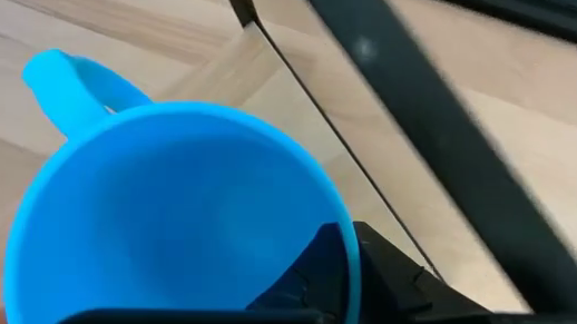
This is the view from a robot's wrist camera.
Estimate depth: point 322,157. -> Looks like 0.237 m.
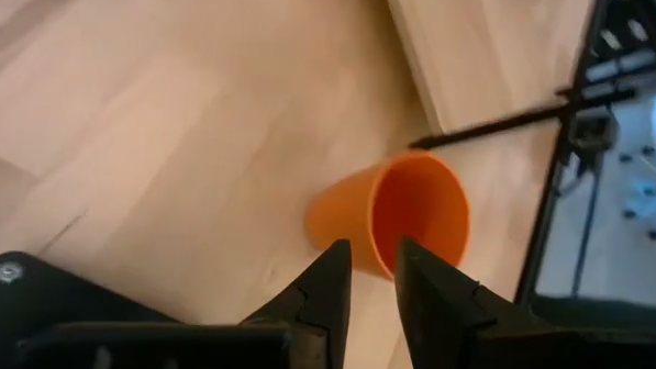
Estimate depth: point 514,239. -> Looks like 0.398 m.
